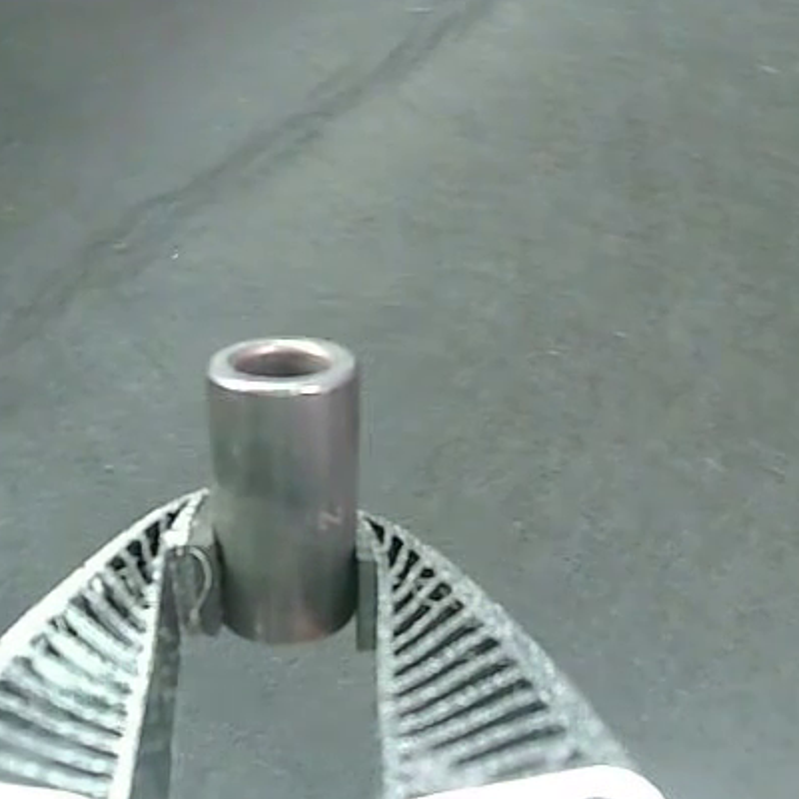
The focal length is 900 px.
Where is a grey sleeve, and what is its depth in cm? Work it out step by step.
Pixel: (282, 444)
Opposite edges: (283, 338), (283, 642)
Span in the image = 642 - 338 = 304 px
Physical span: about 4.1 cm
Depth = focal length * physical span / span in the image = 900 * 4.1 / 304 = 12.1 cm
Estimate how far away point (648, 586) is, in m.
0.226
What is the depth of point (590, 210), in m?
0.286
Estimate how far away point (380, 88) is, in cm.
31.4
